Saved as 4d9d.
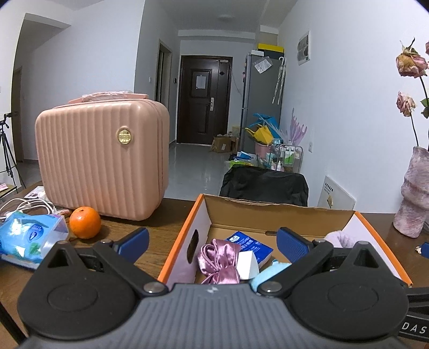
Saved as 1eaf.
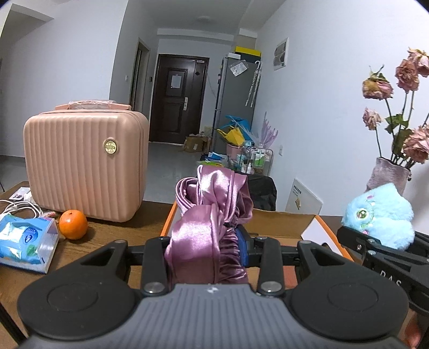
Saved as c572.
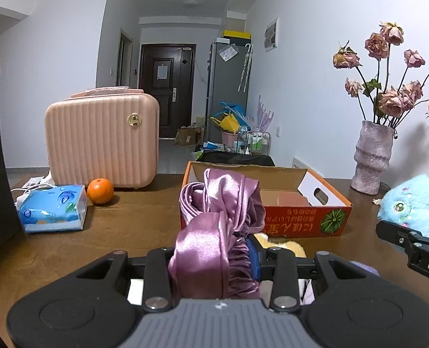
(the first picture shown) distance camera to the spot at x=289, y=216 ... 36.8 centimetres
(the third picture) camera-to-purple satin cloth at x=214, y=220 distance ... 10.0 centimetres
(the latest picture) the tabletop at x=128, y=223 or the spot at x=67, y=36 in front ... The tabletop at x=128, y=223
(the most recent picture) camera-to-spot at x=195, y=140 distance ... 435.3 centimetres
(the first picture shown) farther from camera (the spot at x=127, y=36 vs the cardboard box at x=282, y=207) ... The spot at x=127, y=36
